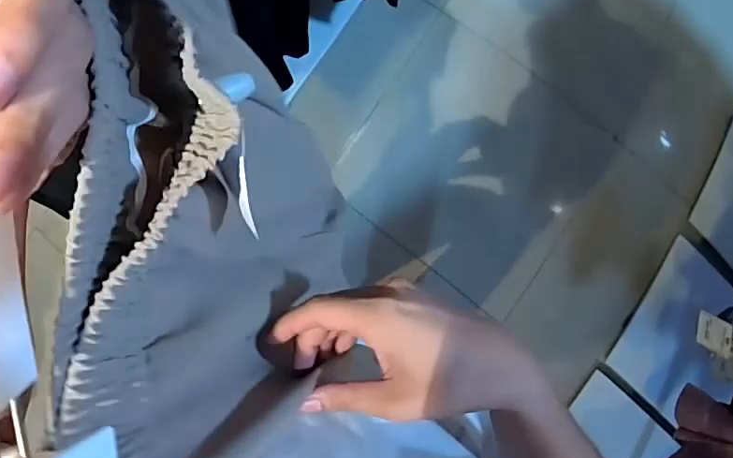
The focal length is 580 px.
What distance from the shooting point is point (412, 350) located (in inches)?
13.09

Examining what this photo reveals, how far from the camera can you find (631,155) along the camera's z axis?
1423 mm

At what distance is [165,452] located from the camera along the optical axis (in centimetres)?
23.5

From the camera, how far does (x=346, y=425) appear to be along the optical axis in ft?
1.214

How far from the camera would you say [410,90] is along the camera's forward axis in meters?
1.447

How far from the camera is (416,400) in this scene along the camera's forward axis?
1.090ft

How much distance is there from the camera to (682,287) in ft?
4.507
